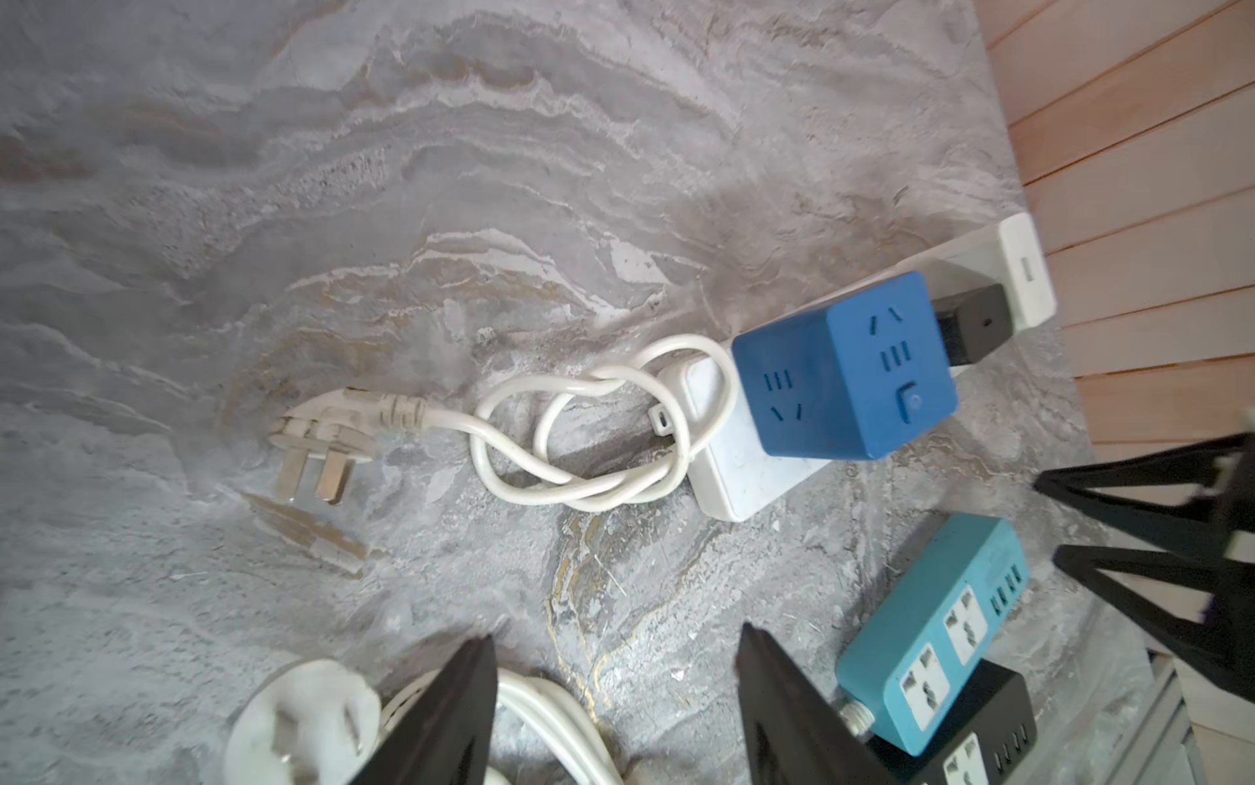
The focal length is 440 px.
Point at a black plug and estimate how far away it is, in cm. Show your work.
Pixel: (971, 326)
Opposite edges: (966, 291), (985, 356)
Span in the image = sqrt((985 - 966)^2 + (356 - 291)^2) = 68 px
Real span ≈ 3.2 cm
Depth = focal length * real span / span in the image = 440 * 3.2 / 68 = 20.7 cm
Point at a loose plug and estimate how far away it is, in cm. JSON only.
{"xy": [327, 442], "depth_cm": 14.9}
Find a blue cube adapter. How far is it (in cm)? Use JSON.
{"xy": [849, 366], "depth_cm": 16.7}
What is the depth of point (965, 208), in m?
0.363
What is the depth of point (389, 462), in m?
0.182
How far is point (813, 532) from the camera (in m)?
0.269
